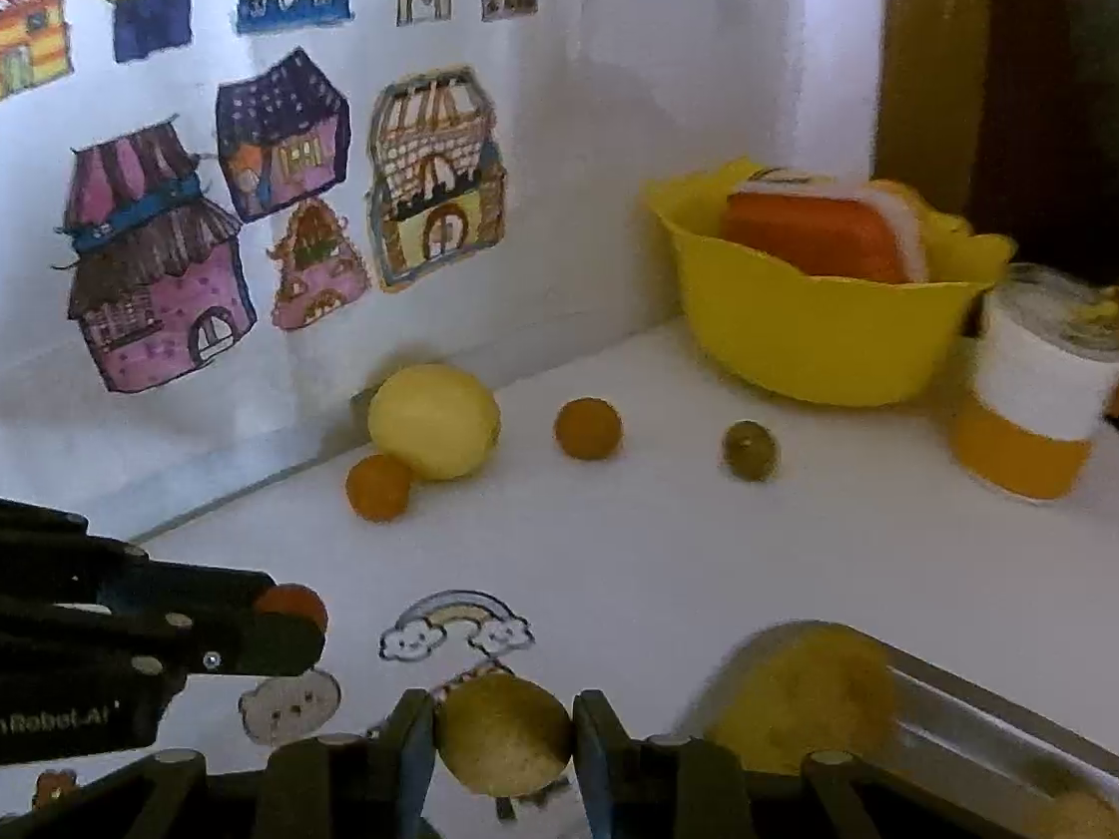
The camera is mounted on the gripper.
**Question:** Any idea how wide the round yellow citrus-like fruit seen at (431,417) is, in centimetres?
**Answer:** 6.0 centimetres

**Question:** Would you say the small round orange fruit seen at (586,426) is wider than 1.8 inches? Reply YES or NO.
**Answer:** NO

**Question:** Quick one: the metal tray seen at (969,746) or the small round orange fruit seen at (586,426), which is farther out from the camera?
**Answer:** the small round orange fruit

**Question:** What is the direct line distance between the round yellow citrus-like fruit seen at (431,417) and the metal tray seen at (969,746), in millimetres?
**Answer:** 266 millimetres

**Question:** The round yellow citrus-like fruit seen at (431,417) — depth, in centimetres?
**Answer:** 33.7 centimetres

